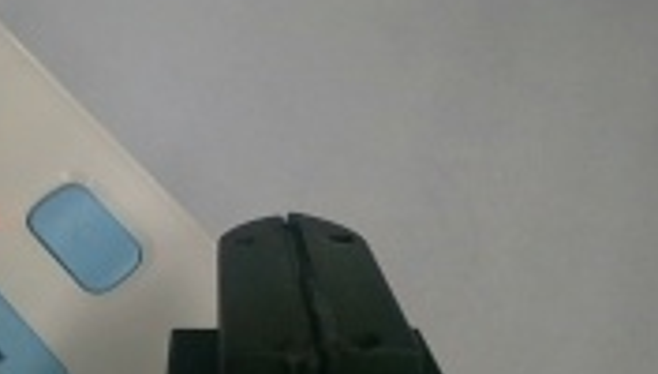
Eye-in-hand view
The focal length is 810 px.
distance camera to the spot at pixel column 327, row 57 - 19.2 cm
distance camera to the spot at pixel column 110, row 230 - 12.6 cm
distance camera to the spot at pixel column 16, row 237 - 12.0 cm
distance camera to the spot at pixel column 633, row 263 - 19.1 cm
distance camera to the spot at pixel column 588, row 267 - 18.6 cm
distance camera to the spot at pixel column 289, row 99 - 18.3 cm
